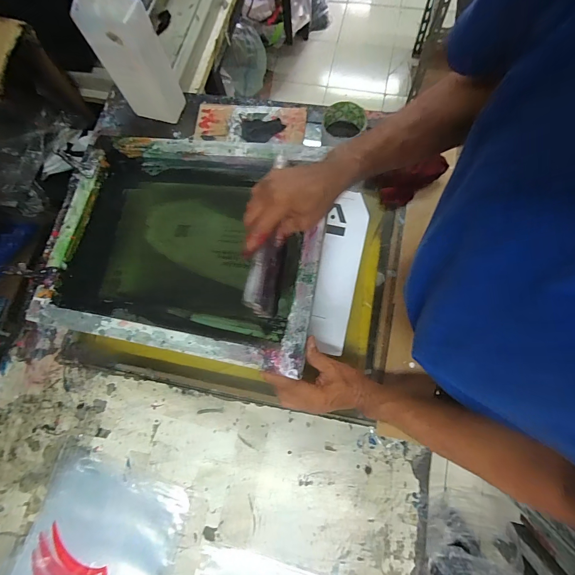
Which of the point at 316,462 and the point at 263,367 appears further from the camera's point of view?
the point at 316,462

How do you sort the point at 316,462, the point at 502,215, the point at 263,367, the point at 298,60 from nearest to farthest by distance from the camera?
the point at 502,215 → the point at 263,367 → the point at 316,462 → the point at 298,60

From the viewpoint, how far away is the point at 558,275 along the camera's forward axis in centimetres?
17.6

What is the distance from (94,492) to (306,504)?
321 millimetres

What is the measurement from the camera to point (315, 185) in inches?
14.56

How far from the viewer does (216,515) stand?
0.46 metres

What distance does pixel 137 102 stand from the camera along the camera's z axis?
0.60 m

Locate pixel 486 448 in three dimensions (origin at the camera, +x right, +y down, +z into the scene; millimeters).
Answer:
(210, 170, 329)

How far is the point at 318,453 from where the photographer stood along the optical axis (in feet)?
1.55

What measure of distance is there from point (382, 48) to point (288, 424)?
200.9 cm

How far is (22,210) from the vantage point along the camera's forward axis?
683 millimetres

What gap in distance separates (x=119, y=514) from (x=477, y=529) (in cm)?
116.0

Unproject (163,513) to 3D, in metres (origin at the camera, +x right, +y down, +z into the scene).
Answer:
(-0.183, 0.333, 0.461)

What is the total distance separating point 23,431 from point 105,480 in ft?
0.51

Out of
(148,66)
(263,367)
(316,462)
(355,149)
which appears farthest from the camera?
(148,66)

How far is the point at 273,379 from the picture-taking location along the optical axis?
1.424 feet

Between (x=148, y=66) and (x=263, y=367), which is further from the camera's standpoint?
(x=148, y=66)

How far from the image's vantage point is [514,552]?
1.00m

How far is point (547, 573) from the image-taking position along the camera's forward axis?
34.29 inches

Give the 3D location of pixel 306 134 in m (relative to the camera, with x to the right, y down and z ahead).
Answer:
(0.037, -0.301, 0.615)

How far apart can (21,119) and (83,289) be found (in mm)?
469

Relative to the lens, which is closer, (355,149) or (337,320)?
(355,149)

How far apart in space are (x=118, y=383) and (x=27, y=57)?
27.44 inches
